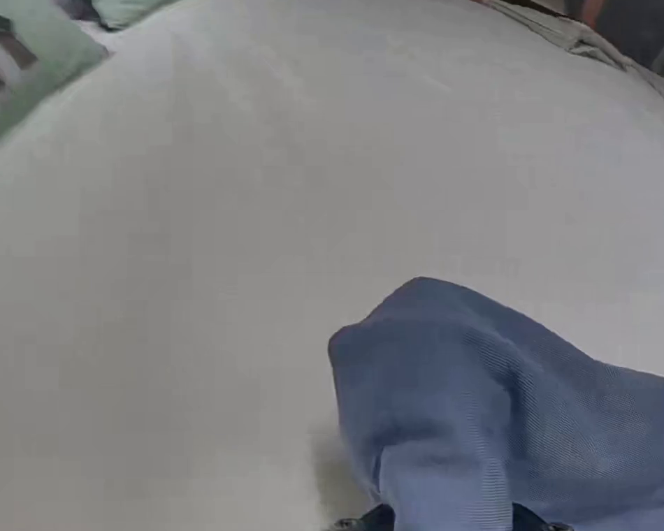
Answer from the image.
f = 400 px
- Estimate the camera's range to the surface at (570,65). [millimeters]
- 647 mm
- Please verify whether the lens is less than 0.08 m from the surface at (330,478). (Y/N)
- N
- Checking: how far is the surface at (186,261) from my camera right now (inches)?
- 9.1 in
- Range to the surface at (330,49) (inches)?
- 18.4 in
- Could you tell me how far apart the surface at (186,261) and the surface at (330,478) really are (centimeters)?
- 14.6 cm
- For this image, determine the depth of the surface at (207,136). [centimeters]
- 31.7 cm
